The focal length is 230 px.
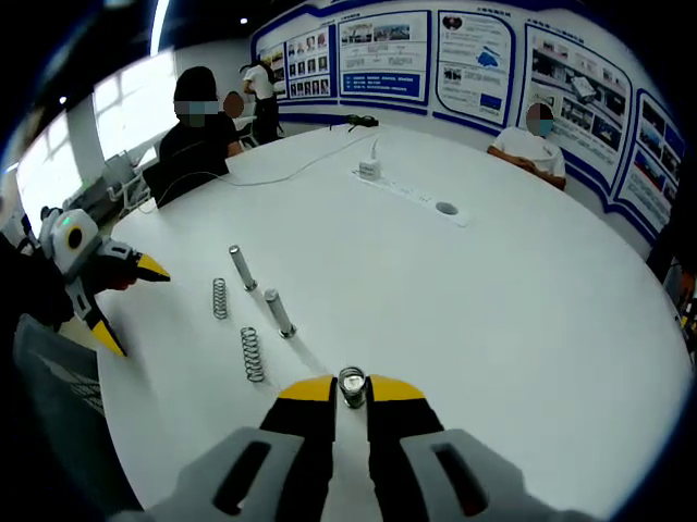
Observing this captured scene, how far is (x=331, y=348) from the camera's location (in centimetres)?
19.5

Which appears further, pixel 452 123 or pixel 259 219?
pixel 452 123

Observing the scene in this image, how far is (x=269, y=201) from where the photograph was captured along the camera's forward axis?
0.38 meters

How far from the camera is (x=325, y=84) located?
7.431ft

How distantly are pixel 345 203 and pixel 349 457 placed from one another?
345 millimetres

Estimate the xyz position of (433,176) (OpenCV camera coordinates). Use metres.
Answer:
(0.183, -0.208, 0.463)

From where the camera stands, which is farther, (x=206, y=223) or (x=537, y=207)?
(x=537, y=207)

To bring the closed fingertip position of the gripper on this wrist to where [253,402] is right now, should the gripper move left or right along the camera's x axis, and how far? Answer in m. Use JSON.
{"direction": "left", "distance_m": 0.087}

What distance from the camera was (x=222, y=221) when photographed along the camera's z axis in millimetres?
349

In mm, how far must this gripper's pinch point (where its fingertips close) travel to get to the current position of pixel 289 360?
88

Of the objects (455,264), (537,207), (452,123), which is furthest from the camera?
(452,123)

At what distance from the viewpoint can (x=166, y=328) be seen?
199 millimetres

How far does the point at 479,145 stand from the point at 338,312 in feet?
6.84

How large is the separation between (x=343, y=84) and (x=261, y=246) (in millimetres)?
2838

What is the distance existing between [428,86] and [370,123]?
1.40 m

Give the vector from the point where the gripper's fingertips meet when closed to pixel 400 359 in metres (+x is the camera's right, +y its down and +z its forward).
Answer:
(0.038, 0.017, 0.061)

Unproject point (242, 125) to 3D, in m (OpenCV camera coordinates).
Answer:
(-1.024, -1.337, 1.648)

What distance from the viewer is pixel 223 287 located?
238 mm

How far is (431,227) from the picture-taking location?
322mm

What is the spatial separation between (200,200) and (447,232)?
19.72 inches

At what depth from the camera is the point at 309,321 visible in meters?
0.21

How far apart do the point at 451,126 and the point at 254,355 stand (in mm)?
2237

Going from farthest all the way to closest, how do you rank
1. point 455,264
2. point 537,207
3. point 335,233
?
point 537,207 > point 335,233 > point 455,264

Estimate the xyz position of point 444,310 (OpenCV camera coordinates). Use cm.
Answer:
(9.5, 4.3, 22.1)

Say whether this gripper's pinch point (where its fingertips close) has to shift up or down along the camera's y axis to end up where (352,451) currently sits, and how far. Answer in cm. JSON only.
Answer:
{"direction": "down", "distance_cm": 7.5}

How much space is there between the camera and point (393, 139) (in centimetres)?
69.2

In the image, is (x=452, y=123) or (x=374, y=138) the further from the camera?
(x=452, y=123)
